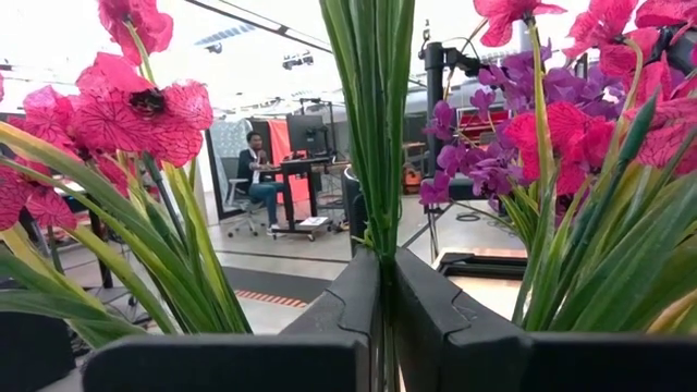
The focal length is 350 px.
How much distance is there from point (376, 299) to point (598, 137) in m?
0.12

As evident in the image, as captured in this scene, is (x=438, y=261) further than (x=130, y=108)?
Yes

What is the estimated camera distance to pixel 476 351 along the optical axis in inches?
1.83

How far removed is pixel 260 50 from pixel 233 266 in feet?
9.15

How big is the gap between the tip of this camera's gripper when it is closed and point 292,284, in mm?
2965

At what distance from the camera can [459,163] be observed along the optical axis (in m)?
0.24

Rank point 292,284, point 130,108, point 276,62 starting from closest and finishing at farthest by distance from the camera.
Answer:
point 130,108 < point 292,284 < point 276,62

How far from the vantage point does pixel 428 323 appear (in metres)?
0.07

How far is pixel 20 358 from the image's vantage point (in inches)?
70.95

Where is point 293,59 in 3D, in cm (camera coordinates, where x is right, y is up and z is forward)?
(-75.6, 182.0, 457.5)

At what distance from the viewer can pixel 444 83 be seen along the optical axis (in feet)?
3.44

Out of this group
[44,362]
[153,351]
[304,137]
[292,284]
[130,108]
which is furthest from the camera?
[304,137]

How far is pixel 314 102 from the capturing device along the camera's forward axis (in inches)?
184.65

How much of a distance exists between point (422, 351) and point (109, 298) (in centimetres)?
343.6

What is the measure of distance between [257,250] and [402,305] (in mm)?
4126

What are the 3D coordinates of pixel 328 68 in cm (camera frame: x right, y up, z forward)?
(-30.0, 169.1, 453.9)

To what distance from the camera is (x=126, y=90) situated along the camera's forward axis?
109 millimetres

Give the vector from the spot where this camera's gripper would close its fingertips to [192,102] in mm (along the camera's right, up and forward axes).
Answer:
(-64, 52, 9)

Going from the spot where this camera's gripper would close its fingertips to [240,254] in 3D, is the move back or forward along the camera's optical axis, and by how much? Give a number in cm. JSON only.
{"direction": "forward", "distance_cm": 384.0}

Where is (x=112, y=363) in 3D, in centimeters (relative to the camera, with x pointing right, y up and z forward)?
(-2.4, -1.7, 3.5)

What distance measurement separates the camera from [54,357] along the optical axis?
6.337ft

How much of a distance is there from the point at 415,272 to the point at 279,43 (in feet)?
16.26

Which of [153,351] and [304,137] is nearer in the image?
[153,351]

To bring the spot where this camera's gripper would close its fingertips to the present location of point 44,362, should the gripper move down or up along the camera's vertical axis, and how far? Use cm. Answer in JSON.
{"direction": "down", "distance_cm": 86.0}

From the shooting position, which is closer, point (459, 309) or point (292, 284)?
point (459, 309)

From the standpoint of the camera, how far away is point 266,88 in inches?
186.39

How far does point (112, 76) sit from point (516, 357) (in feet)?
0.42
